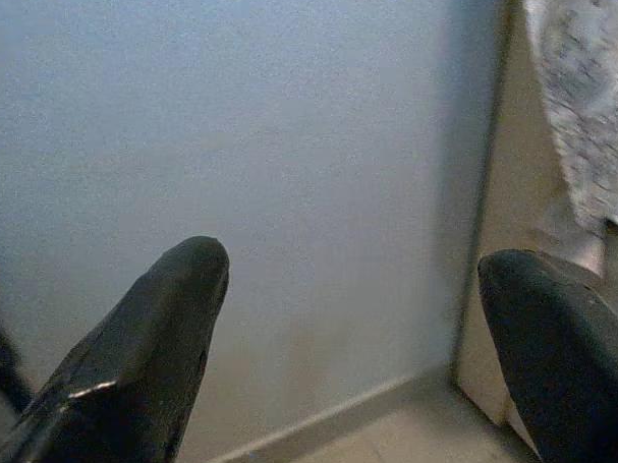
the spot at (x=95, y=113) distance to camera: 41.1 centimeters.
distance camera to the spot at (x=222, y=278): 9.8 centimeters.
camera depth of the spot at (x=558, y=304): 7.1 centimeters.
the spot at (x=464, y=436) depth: 84.8 centimeters.
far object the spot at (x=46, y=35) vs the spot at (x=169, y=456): The spot at (x=46, y=35).
